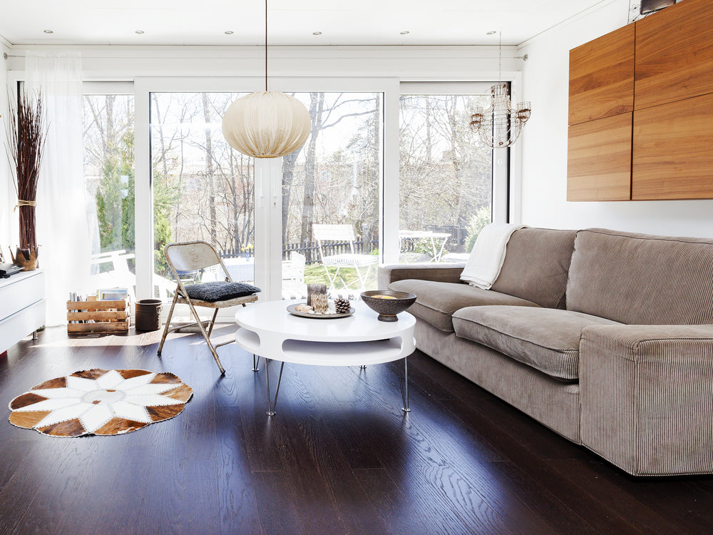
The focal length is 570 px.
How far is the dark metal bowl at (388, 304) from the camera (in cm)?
291.8
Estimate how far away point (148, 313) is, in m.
4.812
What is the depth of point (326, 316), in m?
3.012
